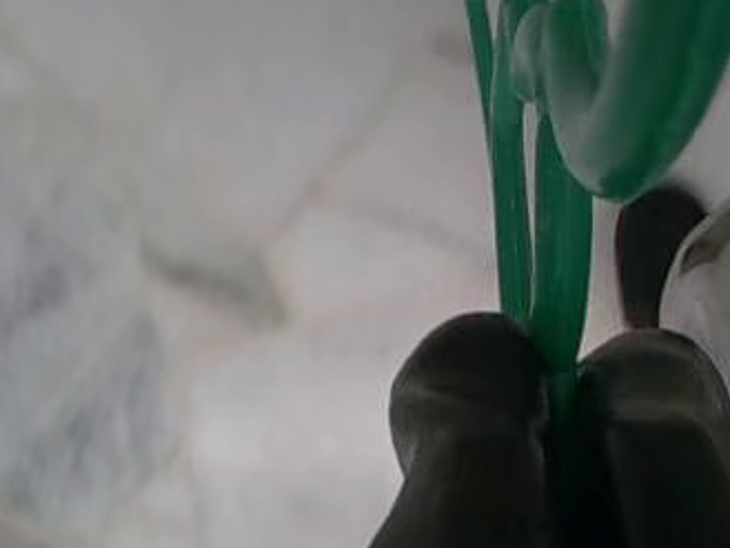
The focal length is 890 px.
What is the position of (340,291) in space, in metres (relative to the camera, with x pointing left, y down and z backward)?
(0.016, 0.014, -0.657)

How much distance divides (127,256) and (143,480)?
17.6 cm

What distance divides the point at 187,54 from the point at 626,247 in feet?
1.08

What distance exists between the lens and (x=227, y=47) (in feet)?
2.11

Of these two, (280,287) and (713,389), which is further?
(280,287)

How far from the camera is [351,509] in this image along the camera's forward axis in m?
0.69

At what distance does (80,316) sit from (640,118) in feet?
2.21

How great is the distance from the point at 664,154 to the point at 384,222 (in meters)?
0.56

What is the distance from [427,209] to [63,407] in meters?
0.33

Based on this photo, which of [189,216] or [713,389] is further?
[189,216]

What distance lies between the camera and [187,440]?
0.71m

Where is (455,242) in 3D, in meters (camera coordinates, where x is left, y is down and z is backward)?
(-0.064, -0.021, -0.625)

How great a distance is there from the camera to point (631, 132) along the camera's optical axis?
0.08m

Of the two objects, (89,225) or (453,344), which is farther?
(89,225)

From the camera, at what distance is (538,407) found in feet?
0.27

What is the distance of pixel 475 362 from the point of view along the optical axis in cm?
8.5

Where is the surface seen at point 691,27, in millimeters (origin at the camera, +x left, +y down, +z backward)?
(-27, -20, -73)

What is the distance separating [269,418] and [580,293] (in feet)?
2.00

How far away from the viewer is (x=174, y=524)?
0.72 m

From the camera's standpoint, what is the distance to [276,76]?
0.64 meters

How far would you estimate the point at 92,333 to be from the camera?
0.71 meters
